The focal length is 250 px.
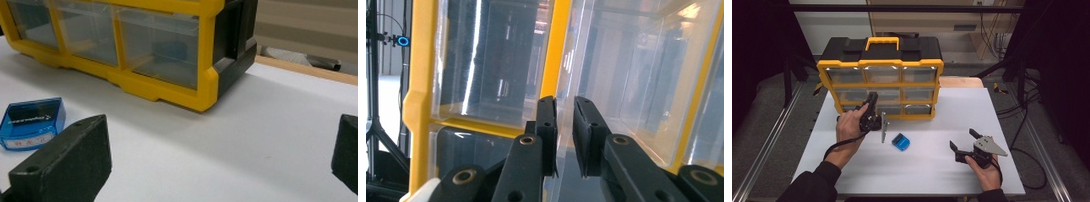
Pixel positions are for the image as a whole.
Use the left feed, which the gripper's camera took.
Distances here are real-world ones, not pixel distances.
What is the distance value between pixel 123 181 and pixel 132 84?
14.2 cm

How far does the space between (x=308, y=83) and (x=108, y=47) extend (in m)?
0.284

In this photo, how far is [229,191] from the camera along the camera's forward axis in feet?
0.613

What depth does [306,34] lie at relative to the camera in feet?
4.056

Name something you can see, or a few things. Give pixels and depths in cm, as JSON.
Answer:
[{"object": "blue box", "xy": [32, 123], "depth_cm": 25.4}]

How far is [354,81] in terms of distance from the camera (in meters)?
0.394

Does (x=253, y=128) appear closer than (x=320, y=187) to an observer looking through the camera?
No

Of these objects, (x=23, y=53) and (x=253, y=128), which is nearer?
(x=253, y=128)

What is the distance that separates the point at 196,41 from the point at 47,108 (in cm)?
16.9

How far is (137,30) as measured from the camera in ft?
0.949

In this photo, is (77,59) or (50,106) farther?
(77,59)

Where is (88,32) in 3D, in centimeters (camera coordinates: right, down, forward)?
(-12.0, -9.1, 34.3)

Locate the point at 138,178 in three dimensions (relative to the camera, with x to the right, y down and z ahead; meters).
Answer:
(-0.033, 0.063, 0.202)

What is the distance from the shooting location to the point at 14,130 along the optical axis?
0.784ft

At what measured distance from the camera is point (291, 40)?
129.4cm

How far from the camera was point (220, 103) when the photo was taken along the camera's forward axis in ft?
0.989

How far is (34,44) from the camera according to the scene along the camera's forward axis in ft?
1.386
